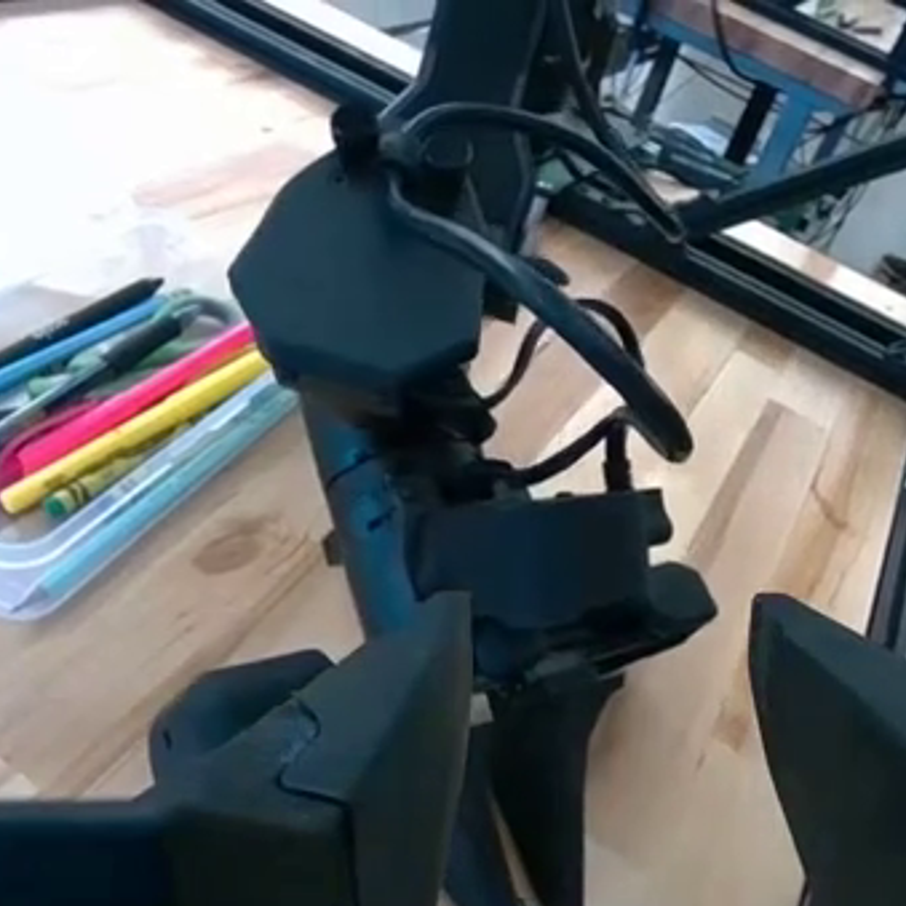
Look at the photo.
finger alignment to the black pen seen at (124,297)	Left by 21.2 cm / up by 0.1 cm.
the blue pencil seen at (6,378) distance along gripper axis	24.7 cm.
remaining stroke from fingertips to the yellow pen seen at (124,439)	23.5 cm.
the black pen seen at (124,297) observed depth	41.2 cm.
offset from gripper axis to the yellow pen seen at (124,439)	Left by 17.9 cm / down by 4.4 cm.
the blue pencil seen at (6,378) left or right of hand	Left.
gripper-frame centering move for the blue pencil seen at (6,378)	Left by 23.0 cm / down by 2.2 cm.
